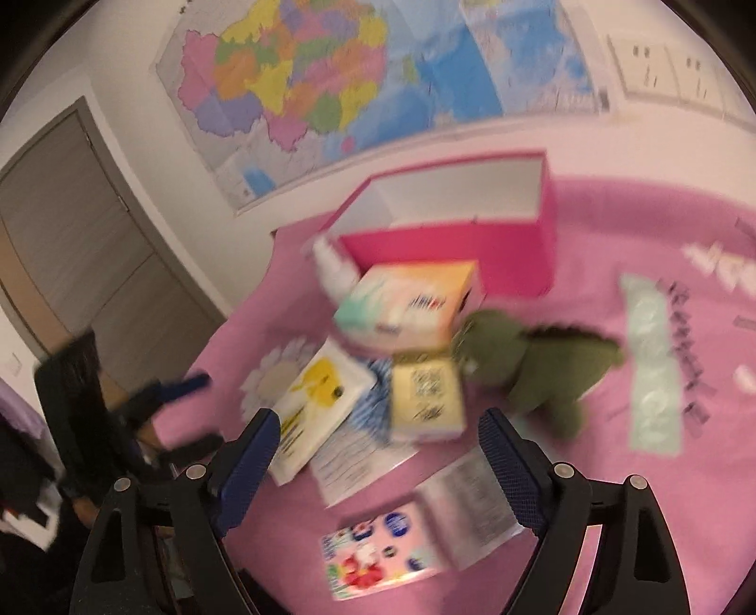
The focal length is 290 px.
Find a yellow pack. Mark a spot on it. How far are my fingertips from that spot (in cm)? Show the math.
Where the fingertips would meet: pixel (382, 413), depth ≈ 12.9 cm
Yellow pack: pixel (425, 398), depth ≈ 21.0 cm
Ahead = object depth - fingertip depth = 21.0 - 12.9 = 8.1 cm
Right of the fingertips ≈ 3.3 cm
Down from the fingertips ≈ 1.2 cm
Straight-line distance = √(ahead² + right² + down²) = √(8.1² + 3.3² + 1.2²) = 8.8 cm
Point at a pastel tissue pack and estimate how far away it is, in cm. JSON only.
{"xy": [407, 303], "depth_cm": 25.3}
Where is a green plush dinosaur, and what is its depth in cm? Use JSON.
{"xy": [534, 364], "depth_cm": 17.0}
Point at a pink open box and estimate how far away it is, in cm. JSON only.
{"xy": [454, 246], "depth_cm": 26.0}
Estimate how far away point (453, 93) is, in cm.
28.7
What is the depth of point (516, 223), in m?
0.207
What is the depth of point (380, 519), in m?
0.160
